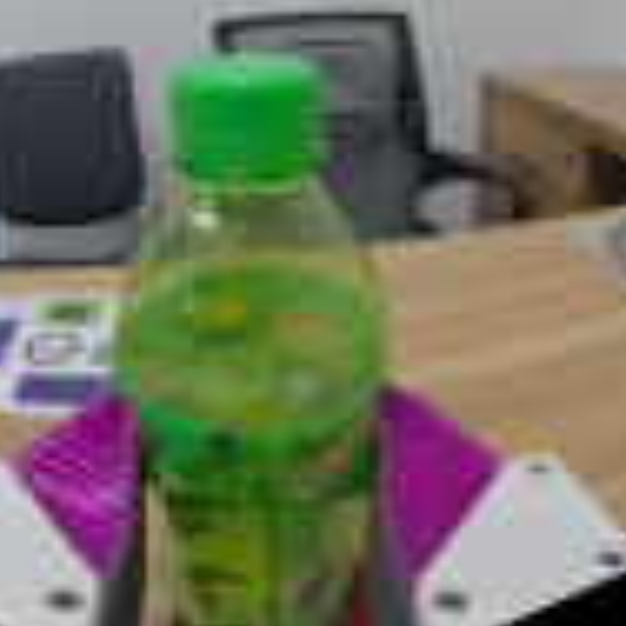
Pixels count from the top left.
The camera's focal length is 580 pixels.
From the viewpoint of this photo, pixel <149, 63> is 1360 mm away.
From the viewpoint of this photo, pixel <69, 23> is 1264 mm away.
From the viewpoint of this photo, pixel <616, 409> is 294 mm away.
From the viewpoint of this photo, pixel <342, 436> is 113 mm away.
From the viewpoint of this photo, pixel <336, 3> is 1362 mm away.
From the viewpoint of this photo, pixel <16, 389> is 323 mm away.
